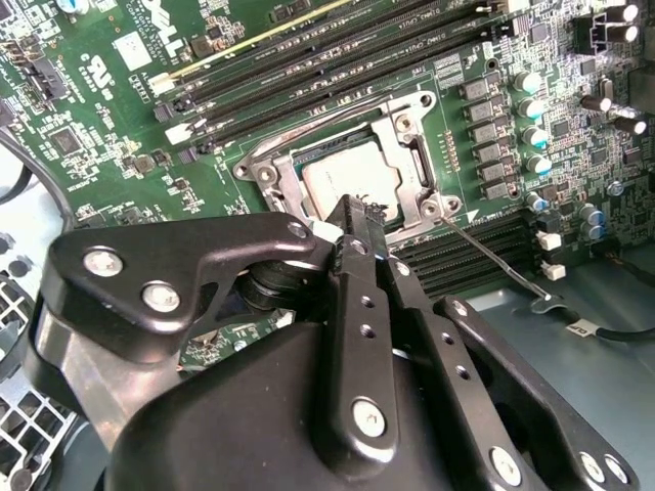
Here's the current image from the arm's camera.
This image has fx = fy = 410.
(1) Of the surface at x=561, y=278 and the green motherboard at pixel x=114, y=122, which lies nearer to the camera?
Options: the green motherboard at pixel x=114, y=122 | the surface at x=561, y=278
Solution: the green motherboard at pixel x=114, y=122
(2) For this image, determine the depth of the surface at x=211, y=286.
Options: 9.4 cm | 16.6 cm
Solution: 9.4 cm
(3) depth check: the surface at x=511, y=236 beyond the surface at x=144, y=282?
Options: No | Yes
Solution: Yes
